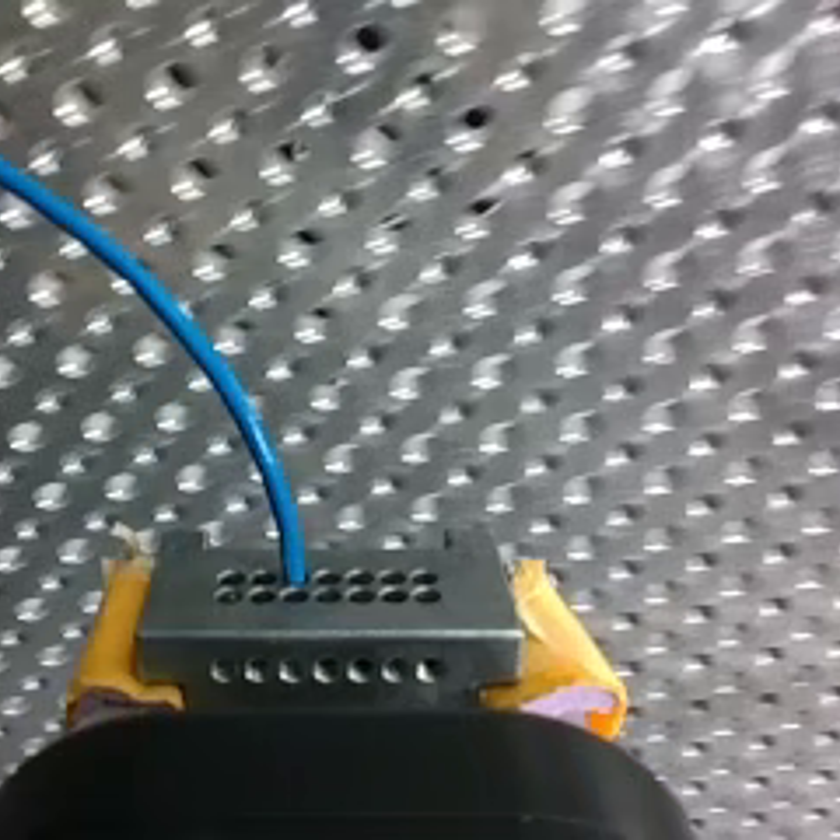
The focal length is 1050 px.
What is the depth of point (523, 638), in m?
0.110
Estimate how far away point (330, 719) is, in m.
0.087
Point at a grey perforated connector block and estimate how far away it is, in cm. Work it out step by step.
Location: (393, 635)
Endpoints: (141, 621), (515, 617)
Span in the image = √((515 − 141)² + (621 − 617)²) = 374 px
Actual span ≈ 4.0 cm
Distance = focal length × actual span / span in the image = 1050 × 4.0 / 374 = 11.2 cm
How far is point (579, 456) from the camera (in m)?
0.269
